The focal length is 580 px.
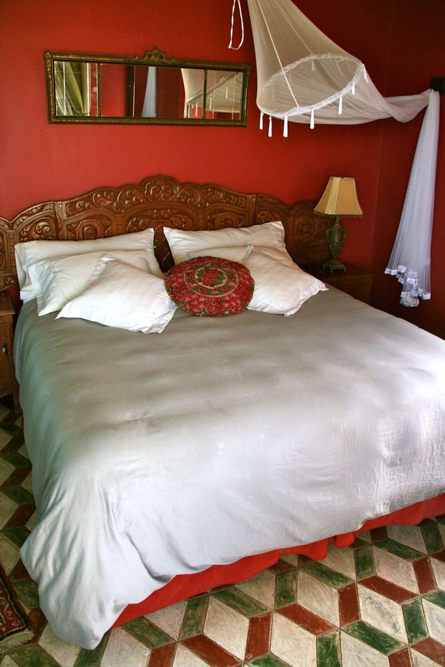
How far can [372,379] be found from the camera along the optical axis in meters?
2.47

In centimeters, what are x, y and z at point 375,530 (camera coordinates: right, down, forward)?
(71, 92, 270)

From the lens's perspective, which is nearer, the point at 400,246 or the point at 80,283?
the point at 80,283

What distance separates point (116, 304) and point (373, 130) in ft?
8.21

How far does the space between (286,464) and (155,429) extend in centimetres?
50

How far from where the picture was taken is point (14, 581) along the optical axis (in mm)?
2332

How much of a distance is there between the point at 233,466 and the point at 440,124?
9.19ft

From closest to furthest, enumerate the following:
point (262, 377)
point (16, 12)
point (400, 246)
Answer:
point (262, 377)
point (16, 12)
point (400, 246)

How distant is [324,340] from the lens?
113 inches

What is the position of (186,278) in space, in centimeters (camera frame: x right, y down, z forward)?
(-19, -30, 314)

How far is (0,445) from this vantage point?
3.18 m

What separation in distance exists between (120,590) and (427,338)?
1.86 metres

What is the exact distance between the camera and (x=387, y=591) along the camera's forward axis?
2357mm

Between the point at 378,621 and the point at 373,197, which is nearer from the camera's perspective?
the point at 378,621

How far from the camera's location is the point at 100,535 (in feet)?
6.09

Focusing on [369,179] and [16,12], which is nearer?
[16,12]

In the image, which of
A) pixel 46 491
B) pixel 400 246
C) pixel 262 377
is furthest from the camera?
pixel 400 246

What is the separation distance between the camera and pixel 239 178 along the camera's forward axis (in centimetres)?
401

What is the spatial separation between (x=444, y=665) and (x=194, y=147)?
3122 mm

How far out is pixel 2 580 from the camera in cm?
233

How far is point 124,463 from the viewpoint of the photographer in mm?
1938

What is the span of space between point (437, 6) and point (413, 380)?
8.40 ft

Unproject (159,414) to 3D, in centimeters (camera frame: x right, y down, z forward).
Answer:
(-24, 30, 215)
